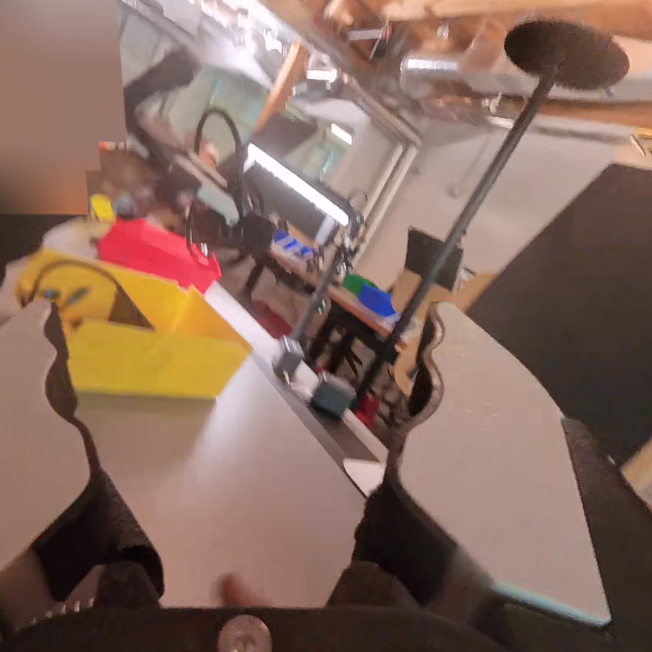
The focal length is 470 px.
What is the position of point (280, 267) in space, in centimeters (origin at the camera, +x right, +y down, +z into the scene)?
(-34.4, -40.8, 320.6)

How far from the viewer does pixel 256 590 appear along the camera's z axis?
0.423m

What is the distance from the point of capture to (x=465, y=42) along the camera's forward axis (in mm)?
5102

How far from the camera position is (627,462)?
1.891 ft

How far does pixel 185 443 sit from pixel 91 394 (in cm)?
13.4

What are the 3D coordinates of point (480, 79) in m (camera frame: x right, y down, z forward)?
(1.217, -2.054, 4.160)

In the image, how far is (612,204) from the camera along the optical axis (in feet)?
2.449

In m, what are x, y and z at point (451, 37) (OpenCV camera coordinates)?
(1.223, -3.007, 5.152)

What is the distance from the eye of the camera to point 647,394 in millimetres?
599

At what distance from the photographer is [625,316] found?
2.146 ft

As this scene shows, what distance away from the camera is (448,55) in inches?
174.13

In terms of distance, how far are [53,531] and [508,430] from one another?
0.076 metres

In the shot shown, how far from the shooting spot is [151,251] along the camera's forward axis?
105.3cm

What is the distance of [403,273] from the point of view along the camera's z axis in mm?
2472
